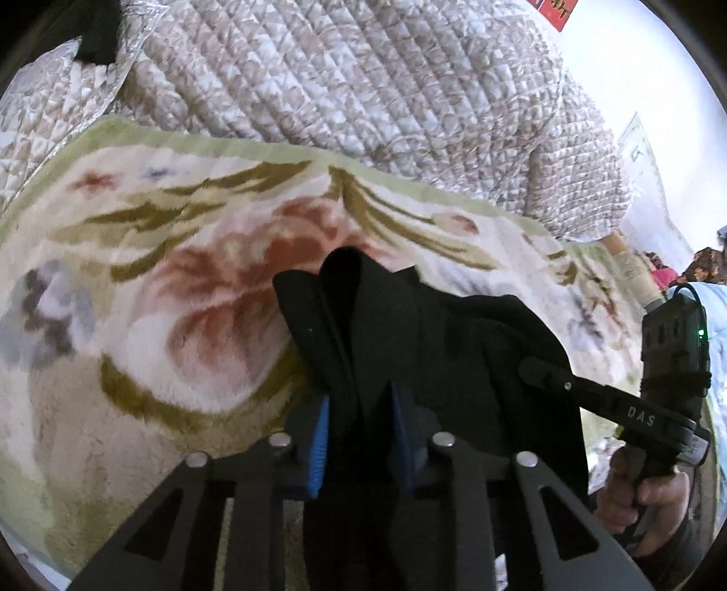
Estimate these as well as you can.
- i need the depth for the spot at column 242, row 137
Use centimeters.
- 33.7 cm
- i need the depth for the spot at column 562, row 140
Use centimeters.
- 41.8 cm
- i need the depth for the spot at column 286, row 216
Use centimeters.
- 23.0 cm
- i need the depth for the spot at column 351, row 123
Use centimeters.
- 37.3 cm
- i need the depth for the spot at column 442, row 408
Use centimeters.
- 15.8 cm
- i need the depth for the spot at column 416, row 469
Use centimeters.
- 6.8 cm
